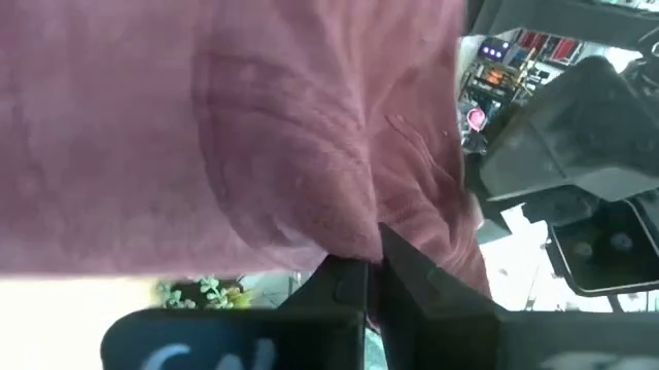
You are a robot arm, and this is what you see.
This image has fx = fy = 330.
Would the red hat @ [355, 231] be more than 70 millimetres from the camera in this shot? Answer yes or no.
Yes

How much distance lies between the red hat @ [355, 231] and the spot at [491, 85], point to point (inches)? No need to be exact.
About 191 inches

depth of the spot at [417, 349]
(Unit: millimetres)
About 61 millimetres

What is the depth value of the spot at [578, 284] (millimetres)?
About 183 millimetres

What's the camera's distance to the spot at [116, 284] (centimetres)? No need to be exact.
About 34 centimetres

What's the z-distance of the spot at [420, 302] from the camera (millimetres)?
About 60 millimetres

